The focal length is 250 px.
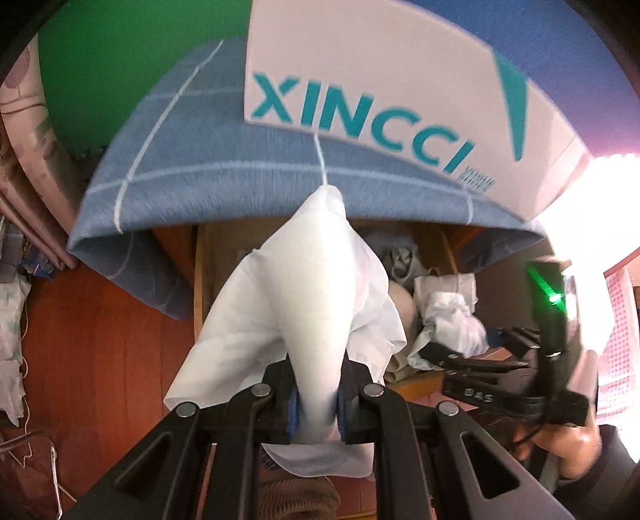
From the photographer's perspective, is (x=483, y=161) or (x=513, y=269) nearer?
(x=483, y=161)

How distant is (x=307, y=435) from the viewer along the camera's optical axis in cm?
8.5

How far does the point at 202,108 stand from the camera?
15.5 centimetres

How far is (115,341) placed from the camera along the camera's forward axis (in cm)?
47.9

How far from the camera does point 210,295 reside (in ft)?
1.01

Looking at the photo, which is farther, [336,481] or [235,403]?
[336,481]

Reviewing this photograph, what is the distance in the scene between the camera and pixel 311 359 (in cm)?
8.8

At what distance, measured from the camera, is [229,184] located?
5.09 inches

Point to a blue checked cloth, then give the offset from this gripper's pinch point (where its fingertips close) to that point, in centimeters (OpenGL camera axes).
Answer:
[240, 168], offset (-4.6, 9.9, -0.3)

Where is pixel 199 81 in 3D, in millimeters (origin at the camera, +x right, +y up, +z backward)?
(-127, 206, -178)

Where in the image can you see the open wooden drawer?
(202,280)

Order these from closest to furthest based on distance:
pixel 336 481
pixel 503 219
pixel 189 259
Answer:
1. pixel 503 219
2. pixel 189 259
3. pixel 336 481

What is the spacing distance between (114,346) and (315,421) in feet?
2.25

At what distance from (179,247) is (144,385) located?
449 millimetres

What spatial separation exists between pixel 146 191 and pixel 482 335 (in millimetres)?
323

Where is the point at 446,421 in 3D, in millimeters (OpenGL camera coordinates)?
(39, -44, -58)

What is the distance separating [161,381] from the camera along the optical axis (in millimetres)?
477

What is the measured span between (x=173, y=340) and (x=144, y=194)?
1.731ft

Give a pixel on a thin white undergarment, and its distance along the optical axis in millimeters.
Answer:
(316,300), 95 millimeters

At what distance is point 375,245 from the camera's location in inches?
14.48
